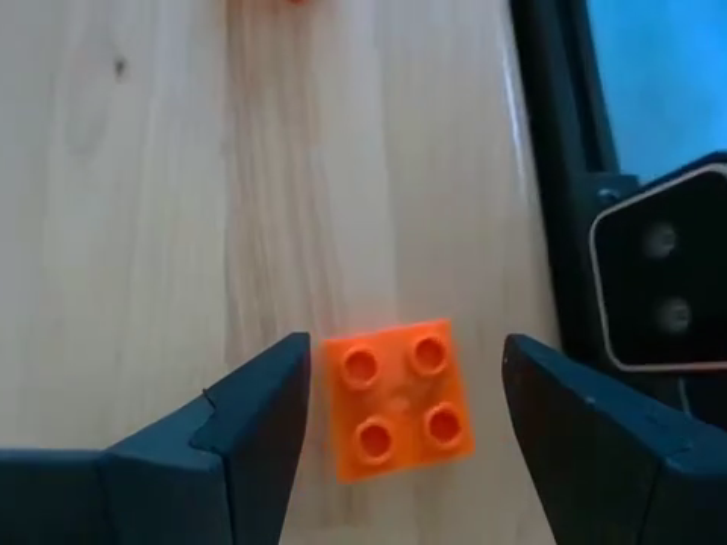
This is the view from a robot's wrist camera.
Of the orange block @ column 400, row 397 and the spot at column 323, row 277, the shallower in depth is the orange block @ column 400, row 397.
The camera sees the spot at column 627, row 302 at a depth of 13.8 cm.
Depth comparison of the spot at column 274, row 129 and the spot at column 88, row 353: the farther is the spot at column 274, row 129.
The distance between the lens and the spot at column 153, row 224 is 13.9 cm.
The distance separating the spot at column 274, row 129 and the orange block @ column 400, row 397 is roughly 9.1 cm.
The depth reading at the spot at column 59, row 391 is 12.3 cm.
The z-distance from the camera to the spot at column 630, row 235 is 13.8 cm.
